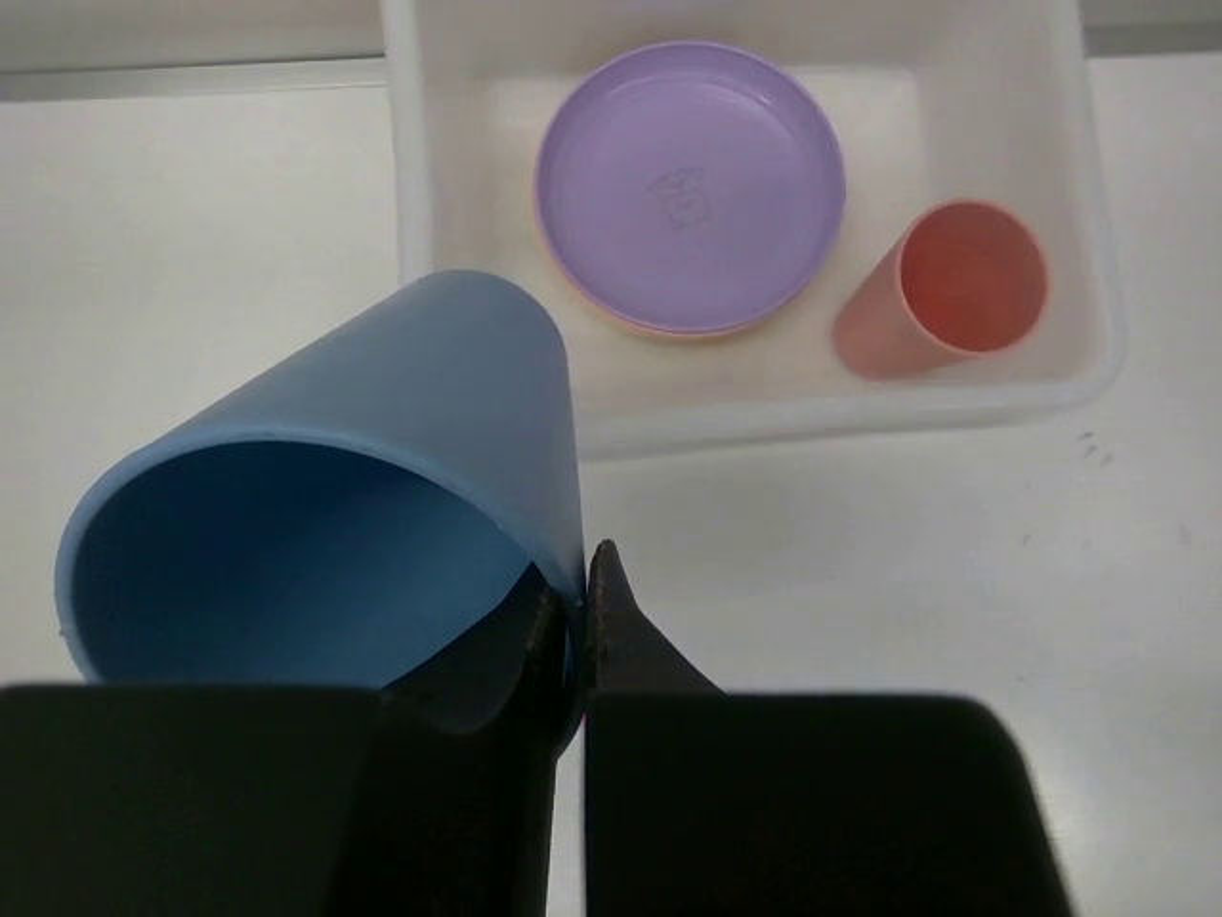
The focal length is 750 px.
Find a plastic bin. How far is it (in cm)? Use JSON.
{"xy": [951, 96], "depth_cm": 51.1}
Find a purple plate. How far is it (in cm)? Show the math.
Location: (690, 182)
Opposite edges: (537, 188), (844, 188)
Apparent size = 844 - 537 = 307 px
Physical size ~ 19.8 cm
Depth = focal length * physical size / apparent size = 750 * 19.8 / 307 = 48.4 cm
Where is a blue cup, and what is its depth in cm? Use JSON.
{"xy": [329, 524], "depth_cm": 18.3}
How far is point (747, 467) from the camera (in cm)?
51.6
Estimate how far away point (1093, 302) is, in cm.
41.2
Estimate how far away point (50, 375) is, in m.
0.489
